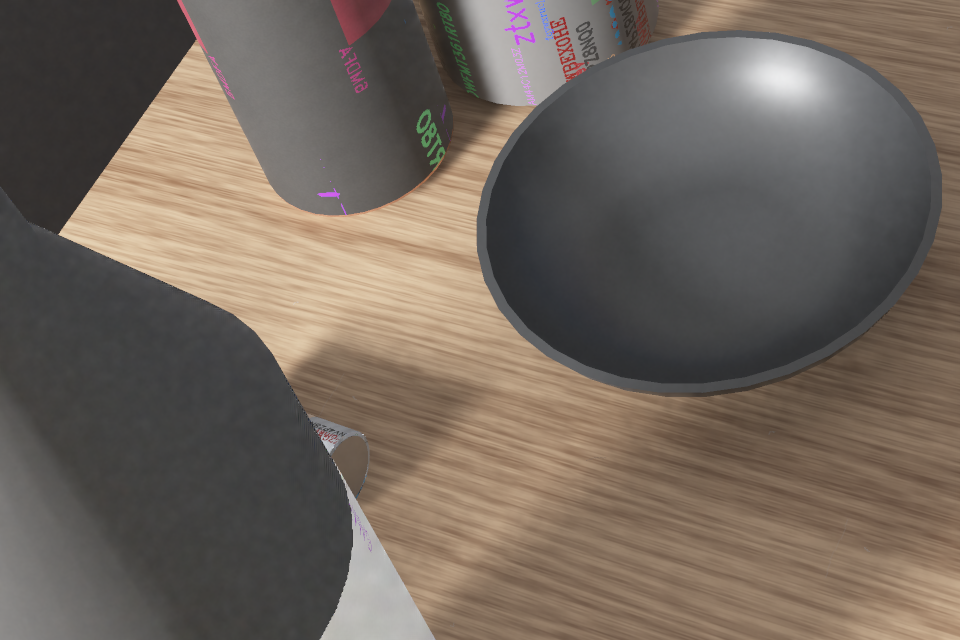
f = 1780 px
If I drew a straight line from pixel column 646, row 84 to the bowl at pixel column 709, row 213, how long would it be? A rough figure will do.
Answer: 0.05 m
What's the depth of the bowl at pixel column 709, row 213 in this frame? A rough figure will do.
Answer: 0.54 m
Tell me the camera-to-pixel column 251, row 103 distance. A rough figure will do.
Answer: 0.54 m
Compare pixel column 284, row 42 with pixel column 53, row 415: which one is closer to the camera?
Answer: Pixel column 53, row 415
